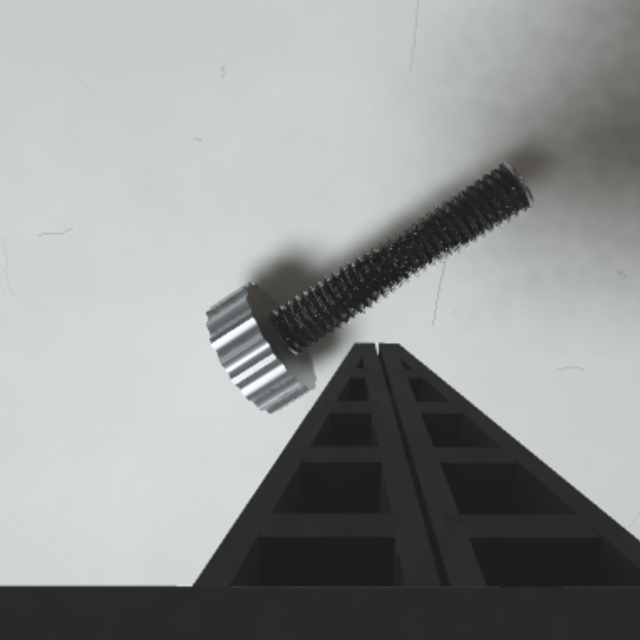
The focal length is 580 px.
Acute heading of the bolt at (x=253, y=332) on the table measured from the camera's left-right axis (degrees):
33
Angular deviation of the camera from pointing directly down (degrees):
12
